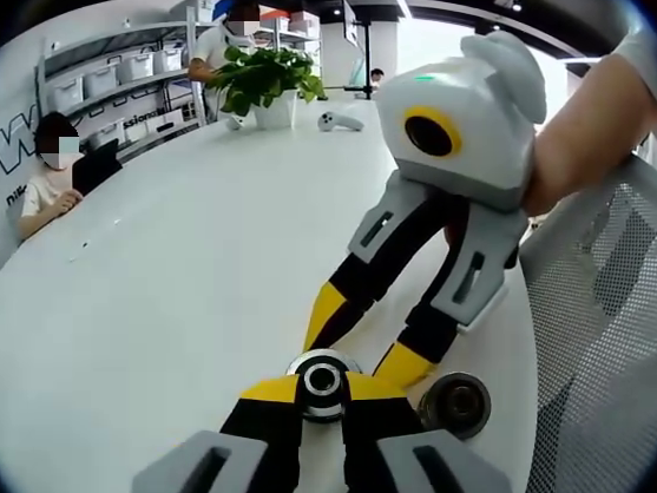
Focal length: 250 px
I want the one farther from the camera, pixel column 458, row 178 or pixel column 165, row 320.

Pixel column 165, row 320

From where this photo was taken, how far away is pixel column 499, row 382 (millimeters)?

Roughly 122 mm

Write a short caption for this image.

Two grippers meet over a round metal part on a white table.

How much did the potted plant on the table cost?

Can't tell from the photo

How far is pixel column 355, row 346 from me, looking through this camera (millimeters)?

Roughly 156 mm

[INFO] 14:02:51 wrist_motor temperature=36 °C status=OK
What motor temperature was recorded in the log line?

36 °C

From the camera, how far is the wheel seen at column 319, row 382 (millimeters)?

Roughly 124 mm

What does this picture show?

Grippers with yellow and black fingers work around a round metal part on a white table, with a potted plant, people and storage shelves in the background.

